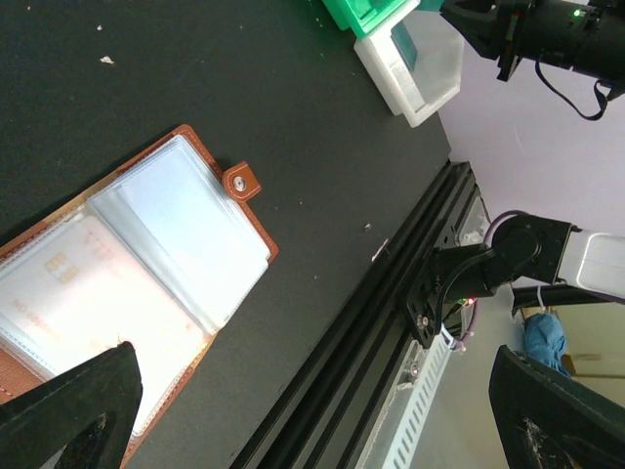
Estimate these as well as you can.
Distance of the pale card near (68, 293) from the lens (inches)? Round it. 6
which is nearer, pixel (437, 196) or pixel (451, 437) pixel (451, 437)
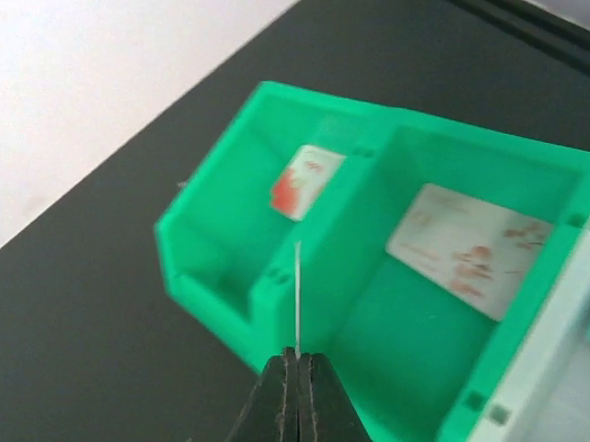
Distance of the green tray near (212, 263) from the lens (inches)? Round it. 14
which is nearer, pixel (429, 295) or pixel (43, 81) pixel (429, 295)
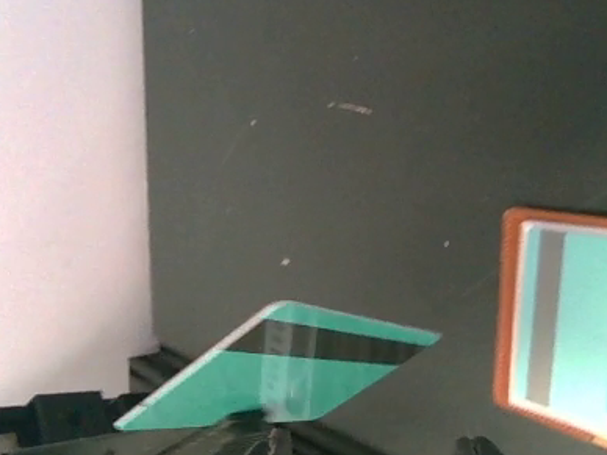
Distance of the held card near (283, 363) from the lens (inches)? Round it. 6
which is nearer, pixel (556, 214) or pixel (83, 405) pixel (83, 405)
